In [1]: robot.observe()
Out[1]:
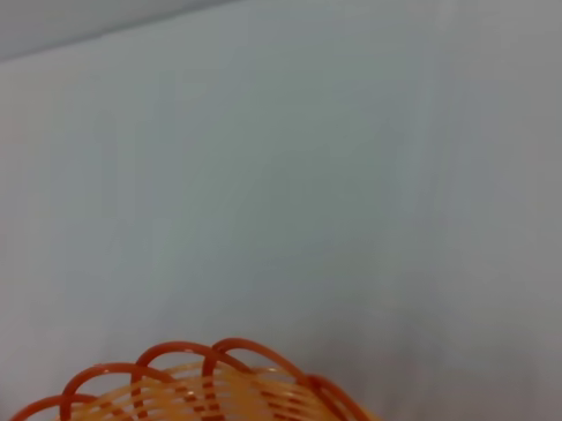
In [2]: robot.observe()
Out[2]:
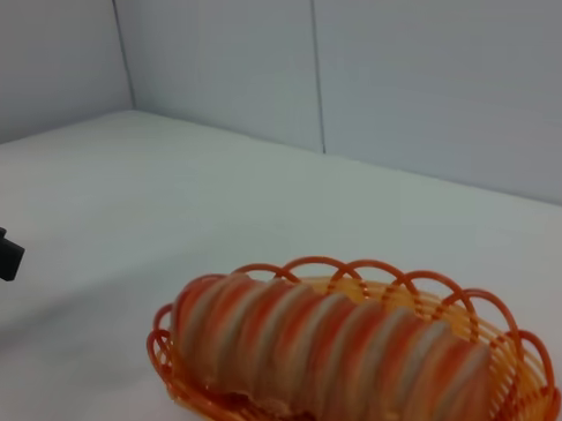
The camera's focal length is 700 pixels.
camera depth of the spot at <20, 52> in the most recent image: 0.869 m
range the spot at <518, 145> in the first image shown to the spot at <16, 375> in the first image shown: 0.253 m
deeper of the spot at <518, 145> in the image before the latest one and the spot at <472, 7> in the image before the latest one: the spot at <472, 7> in the image before the latest one
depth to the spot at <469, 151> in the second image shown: 0.570 m
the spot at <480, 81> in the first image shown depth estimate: 0.294 m
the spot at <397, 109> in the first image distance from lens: 0.307 m
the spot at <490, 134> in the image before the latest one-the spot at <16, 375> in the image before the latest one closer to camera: the spot at <490, 134> in the image before the latest one
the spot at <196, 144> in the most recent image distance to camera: 0.781 m
